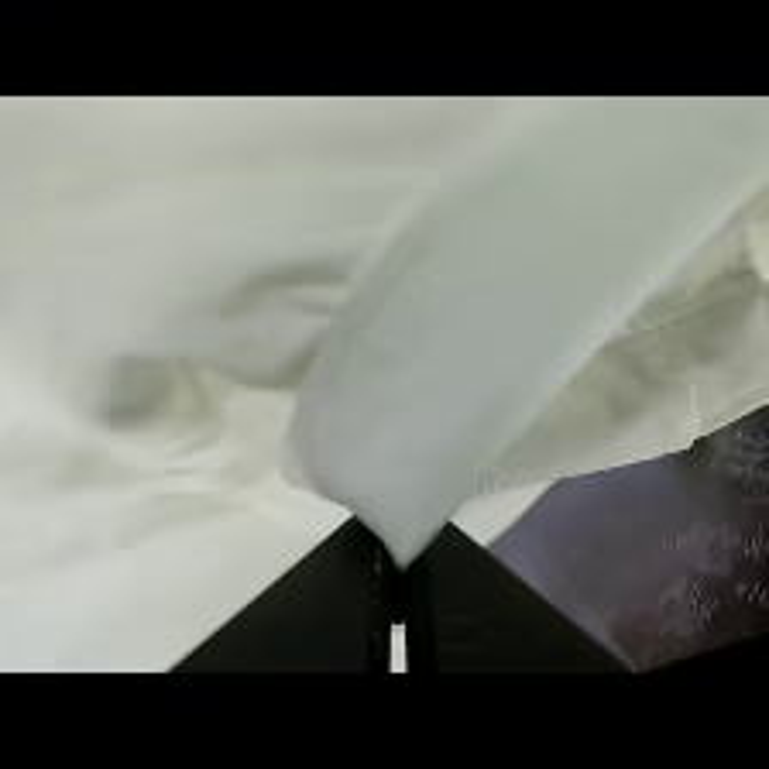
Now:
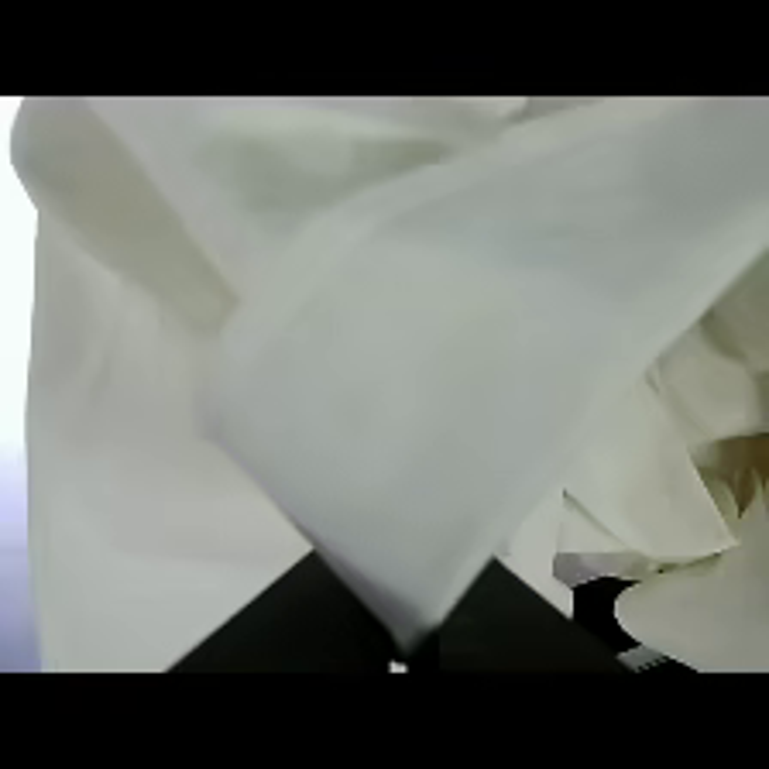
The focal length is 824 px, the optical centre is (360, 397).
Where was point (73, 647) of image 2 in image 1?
out of view
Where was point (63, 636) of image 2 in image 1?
out of view
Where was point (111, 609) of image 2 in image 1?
out of view
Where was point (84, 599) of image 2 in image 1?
out of view
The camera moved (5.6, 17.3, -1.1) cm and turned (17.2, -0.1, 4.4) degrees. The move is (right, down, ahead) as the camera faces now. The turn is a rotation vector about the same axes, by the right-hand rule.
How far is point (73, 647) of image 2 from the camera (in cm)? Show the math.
In image 1: out of view, so can't triangulate
Estimated depth ≈ 27.6 cm
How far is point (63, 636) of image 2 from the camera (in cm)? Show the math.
In image 1: out of view, so can't triangulate
Estimated depth ≈ 27.5 cm
